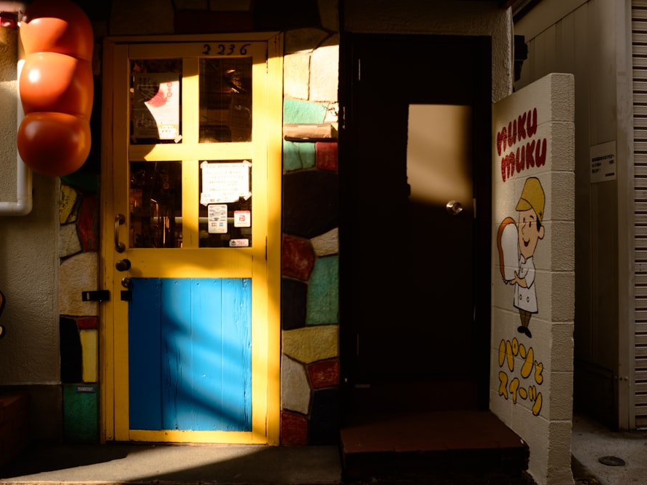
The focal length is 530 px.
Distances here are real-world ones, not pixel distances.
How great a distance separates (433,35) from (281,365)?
8.43 ft

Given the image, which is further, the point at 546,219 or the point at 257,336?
the point at 257,336

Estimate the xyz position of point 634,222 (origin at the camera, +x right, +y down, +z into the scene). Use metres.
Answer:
(2.42, -0.15, 4.09)

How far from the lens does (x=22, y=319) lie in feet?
12.3

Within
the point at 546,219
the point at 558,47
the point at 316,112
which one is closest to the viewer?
the point at 546,219

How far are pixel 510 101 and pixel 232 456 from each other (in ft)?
9.78

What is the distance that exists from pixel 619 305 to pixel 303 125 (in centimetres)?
276

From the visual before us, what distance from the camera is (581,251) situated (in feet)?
14.7

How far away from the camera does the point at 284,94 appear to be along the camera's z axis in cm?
366

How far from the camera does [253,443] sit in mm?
3686

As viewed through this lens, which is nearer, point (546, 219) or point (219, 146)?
point (546, 219)

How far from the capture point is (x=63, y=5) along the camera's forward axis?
10.7ft

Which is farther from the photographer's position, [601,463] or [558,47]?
[558,47]

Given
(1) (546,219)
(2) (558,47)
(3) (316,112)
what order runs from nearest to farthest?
(1) (546,219) < (3) (316,112) < (2) (558,47)

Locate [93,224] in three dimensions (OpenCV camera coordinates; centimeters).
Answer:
(-160, -13, 373)

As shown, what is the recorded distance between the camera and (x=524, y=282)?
3333 millimetres

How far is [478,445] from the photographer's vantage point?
3205mm

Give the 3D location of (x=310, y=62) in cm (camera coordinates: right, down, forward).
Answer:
(-9, -123, 363)

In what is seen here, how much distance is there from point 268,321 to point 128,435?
1256 millimetres

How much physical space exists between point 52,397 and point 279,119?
8.11 ft

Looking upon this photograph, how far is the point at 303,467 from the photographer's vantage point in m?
3.31

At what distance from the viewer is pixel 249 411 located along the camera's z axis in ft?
12.1

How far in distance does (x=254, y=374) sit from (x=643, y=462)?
8.70ft
